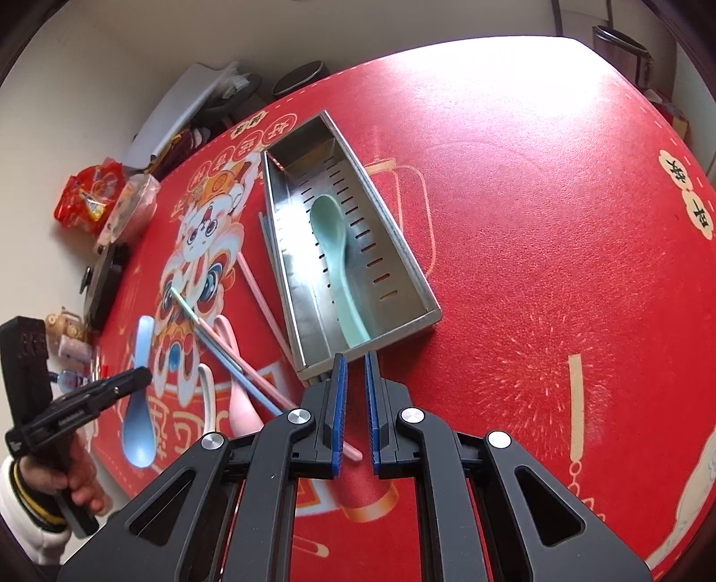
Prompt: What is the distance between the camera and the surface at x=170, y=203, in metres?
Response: Maybe 0.505 m.

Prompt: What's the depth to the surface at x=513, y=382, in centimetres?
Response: The camera is 14.8 cm from the surface at x=513, y=382.

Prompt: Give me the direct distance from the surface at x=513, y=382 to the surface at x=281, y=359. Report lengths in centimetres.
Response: approx 18.1 cm

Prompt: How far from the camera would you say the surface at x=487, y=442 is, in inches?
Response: 2.4 in.

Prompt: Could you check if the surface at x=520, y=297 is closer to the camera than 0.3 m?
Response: yes

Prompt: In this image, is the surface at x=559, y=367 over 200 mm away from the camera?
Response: no

